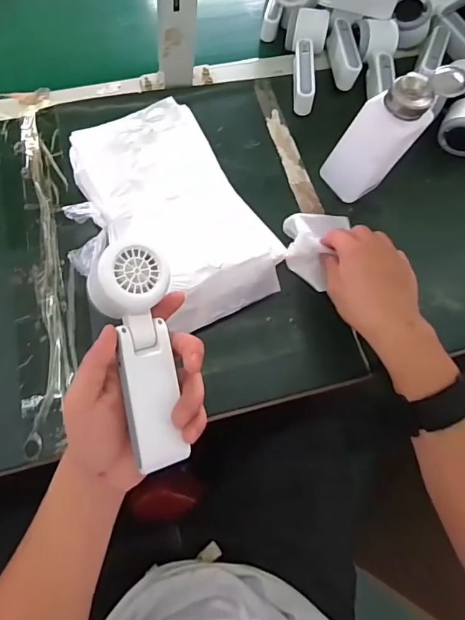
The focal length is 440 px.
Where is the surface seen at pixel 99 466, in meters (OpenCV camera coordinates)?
(-0.100, 0.108, 0.345)

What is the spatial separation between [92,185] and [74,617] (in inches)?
14.01

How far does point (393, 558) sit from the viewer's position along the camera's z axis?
994mm

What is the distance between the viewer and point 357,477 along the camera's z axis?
1.024 metres

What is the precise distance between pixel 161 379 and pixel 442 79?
0.364 metres

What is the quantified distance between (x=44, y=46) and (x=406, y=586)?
113.3 cm

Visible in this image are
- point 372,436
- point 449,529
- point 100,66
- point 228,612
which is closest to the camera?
point 449,529

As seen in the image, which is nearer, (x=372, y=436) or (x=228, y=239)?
(x=228, y=239)

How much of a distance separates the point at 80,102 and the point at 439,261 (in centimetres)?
49.2

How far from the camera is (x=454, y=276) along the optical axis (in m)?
0.559

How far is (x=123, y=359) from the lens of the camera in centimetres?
33.6

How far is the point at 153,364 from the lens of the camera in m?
0.346

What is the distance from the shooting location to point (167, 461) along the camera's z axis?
0.349 meters

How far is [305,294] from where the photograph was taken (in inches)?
20.39

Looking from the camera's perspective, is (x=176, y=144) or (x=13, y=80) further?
(x=13, y=80)

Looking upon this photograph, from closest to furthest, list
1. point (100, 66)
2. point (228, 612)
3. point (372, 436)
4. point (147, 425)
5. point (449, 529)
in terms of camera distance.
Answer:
point (147, 425), point (449, 529), point (228, 612), point (100, 66), point (372, 436)

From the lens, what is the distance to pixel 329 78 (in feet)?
1.945

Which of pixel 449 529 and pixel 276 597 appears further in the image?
pixel 276 597

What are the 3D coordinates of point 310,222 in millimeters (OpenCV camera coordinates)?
(89, -109, 521)

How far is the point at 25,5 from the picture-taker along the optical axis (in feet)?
1.868

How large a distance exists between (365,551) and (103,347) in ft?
2.896

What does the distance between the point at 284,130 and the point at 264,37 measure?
0.574 feet

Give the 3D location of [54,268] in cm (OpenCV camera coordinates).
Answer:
(-19.9, -4.9, 46.9)
